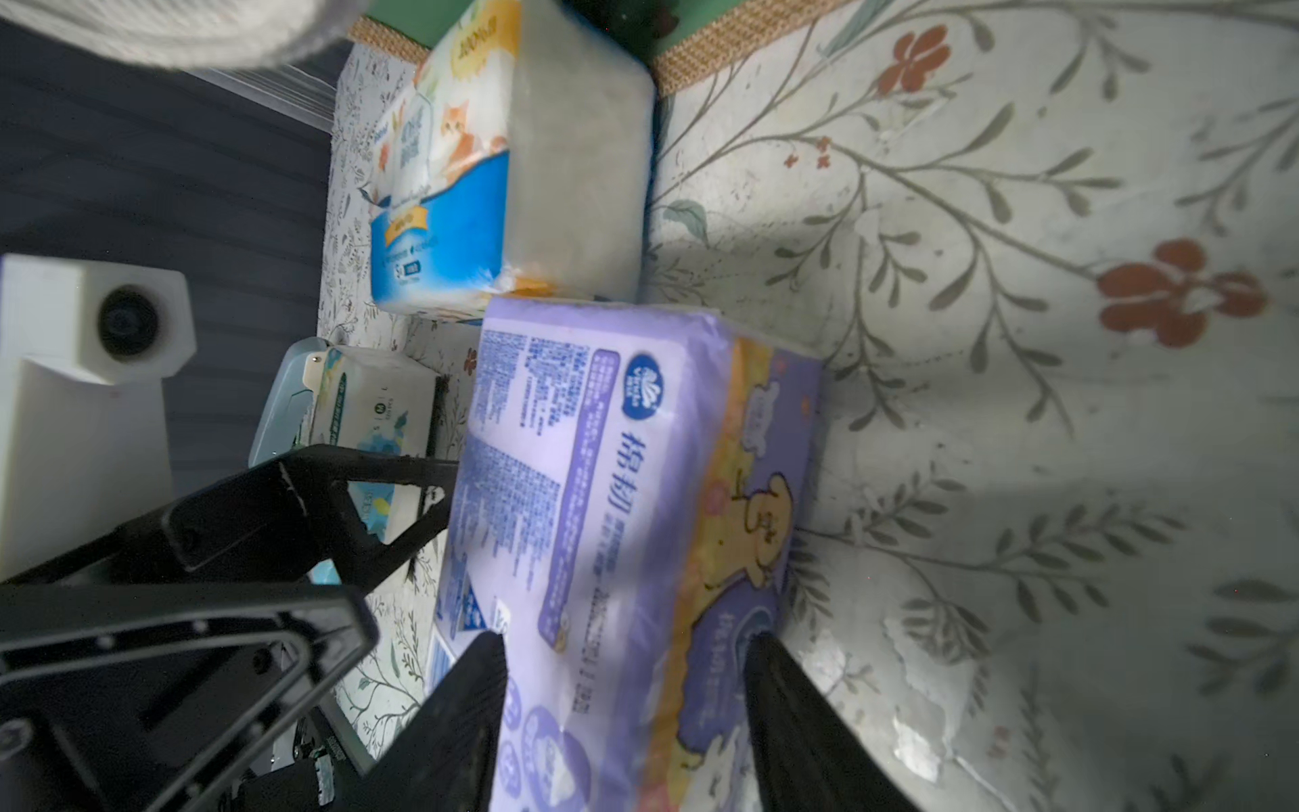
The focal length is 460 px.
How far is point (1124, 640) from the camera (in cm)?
8.3
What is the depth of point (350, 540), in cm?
18.0
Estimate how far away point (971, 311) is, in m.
0.10
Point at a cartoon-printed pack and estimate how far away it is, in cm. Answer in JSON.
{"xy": [629, 483], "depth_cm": 9.4}
